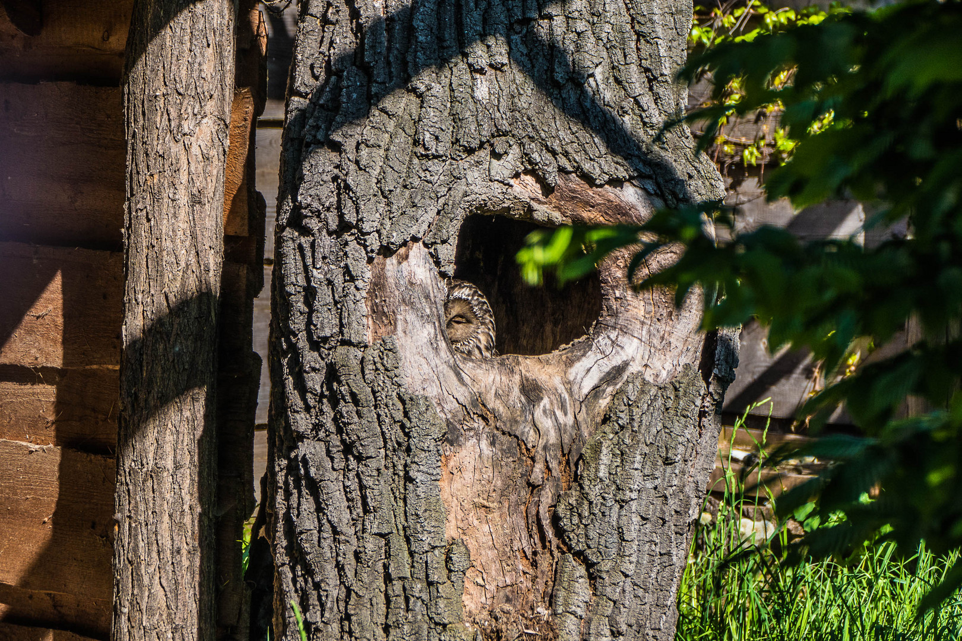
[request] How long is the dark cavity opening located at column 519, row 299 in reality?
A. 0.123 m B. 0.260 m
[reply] B.
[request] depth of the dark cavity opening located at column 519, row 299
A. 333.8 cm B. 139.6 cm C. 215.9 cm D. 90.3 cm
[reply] B.
